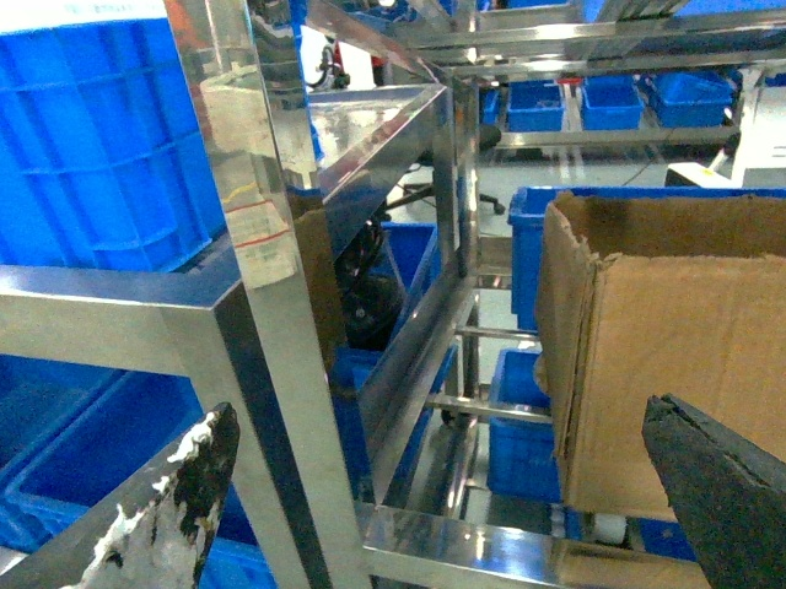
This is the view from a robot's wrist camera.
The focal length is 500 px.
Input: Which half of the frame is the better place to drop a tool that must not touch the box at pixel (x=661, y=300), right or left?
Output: Left
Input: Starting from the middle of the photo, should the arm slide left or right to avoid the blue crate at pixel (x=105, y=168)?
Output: Right
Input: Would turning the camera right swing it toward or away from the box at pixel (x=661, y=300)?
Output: Toward
